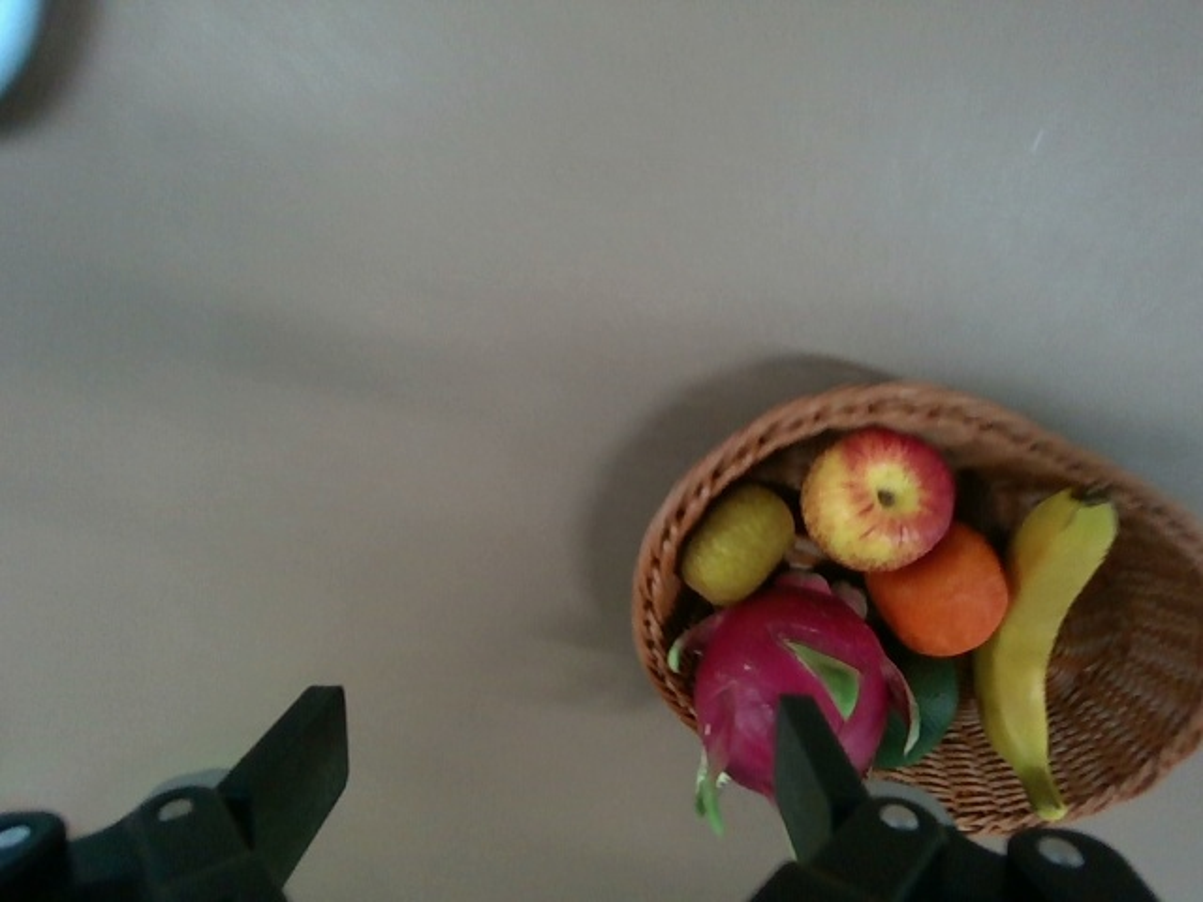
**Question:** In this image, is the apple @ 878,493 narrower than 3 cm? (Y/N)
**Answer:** N

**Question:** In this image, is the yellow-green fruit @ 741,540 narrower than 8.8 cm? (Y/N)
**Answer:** Y

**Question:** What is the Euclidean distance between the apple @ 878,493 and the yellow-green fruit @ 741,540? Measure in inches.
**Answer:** roughly 2.7 in

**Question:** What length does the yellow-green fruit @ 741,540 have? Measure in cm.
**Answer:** roughly 6.4 cm

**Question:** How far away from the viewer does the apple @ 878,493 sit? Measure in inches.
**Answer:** roughly 13.8 in

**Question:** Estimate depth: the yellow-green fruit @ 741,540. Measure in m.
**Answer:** roughly 0.368 m

